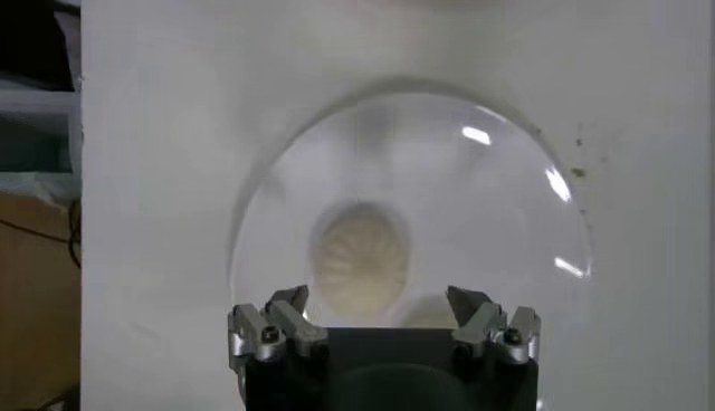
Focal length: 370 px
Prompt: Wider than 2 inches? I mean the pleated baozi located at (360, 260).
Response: yes

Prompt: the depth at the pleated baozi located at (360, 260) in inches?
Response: 12.5

